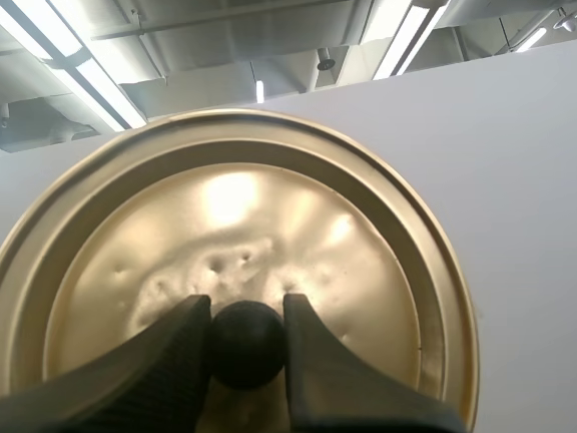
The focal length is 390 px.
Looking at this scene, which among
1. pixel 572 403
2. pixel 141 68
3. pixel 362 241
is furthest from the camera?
pixel 141 68

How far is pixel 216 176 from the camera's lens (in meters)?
0.152

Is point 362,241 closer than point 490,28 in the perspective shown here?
Yes

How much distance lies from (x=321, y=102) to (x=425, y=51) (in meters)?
3.118

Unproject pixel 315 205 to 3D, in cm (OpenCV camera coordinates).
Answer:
(1.0, -0.4, 15.2)

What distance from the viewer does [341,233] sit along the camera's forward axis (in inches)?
5.92

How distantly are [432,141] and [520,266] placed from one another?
141mm

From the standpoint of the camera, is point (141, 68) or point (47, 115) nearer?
point (141, 68)

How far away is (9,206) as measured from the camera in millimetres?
380

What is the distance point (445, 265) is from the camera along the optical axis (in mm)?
144

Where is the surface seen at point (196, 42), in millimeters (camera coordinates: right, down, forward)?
(-522, -990, 2202)

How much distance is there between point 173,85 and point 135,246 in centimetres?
295.7

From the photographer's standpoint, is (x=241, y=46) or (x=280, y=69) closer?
(x=241, y=46)

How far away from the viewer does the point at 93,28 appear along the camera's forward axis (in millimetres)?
1933

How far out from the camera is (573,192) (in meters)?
0.367

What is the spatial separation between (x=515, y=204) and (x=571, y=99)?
0.462 ft

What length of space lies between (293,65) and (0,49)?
1.774 m

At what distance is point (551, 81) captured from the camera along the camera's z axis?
15.96 inches

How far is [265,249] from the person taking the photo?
146mm

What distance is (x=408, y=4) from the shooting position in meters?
2.016

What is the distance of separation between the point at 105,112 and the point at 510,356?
2.857 meters

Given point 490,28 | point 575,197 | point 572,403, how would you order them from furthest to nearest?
point 490,28 → point 575,197 → point 572,403

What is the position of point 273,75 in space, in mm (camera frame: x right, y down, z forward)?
(-106, -1021, 2816)
